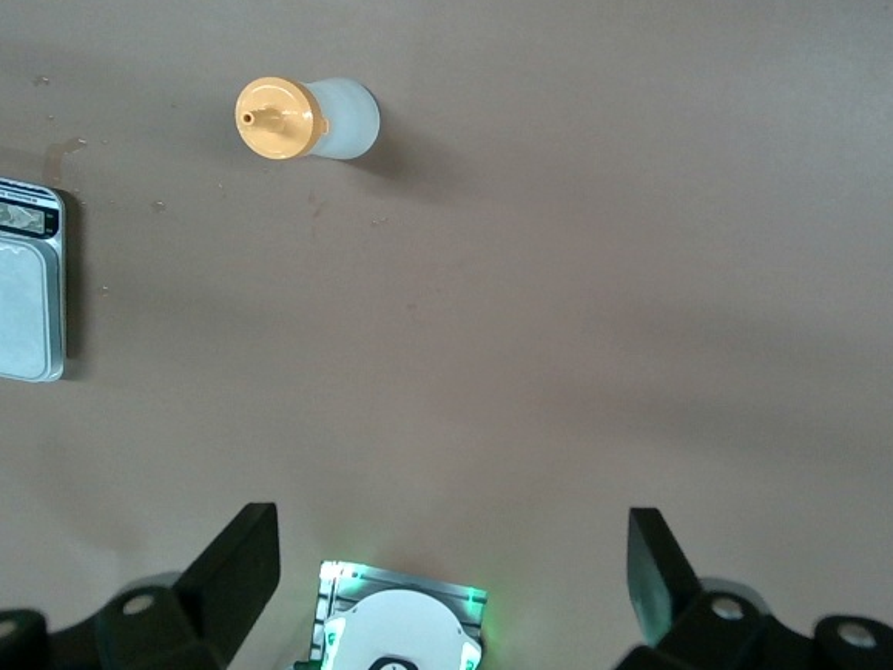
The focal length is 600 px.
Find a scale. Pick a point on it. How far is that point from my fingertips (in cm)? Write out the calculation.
Where the fingertips would meet: pixel (458, 519), depth ≈ 16.4 cm
Scale: pixel (33, 210), depth ≈ 56.2 cm
Forward = object depth - fingertip depth = 56.2 - 16.4 = 39.8 cm
Right of the fingertips ≈ -43.1 cm
Down from the fingertips ≈ -14.7 cm
Straight-line distance = √(forward² + right² + down²) = √(39.8² + (-43.1)² + (-14.7)²) = 60.5 cm
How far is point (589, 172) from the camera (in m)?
0.552
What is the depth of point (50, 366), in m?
0.595
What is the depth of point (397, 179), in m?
0.561
